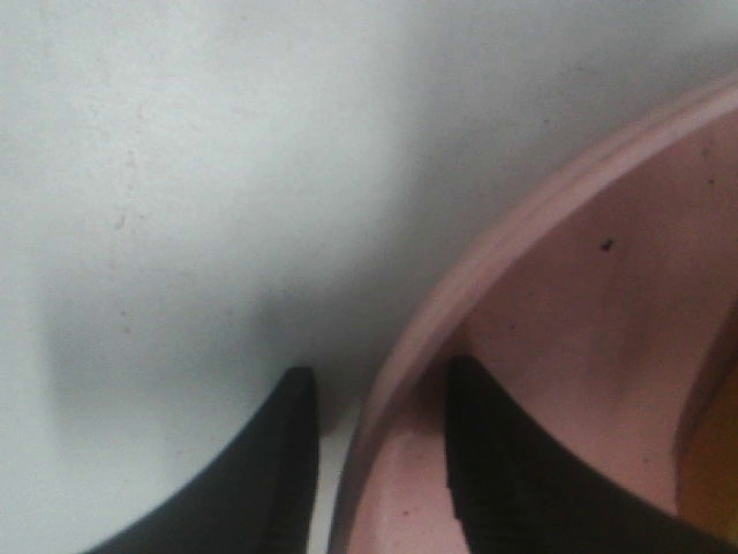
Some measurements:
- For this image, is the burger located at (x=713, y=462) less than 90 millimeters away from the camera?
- Nope.
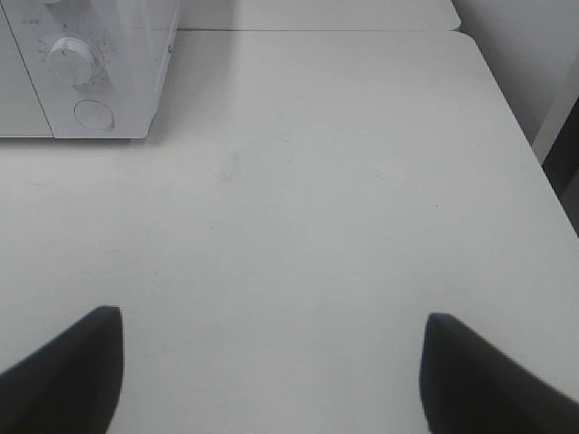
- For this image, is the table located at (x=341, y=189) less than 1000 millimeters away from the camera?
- Yep.
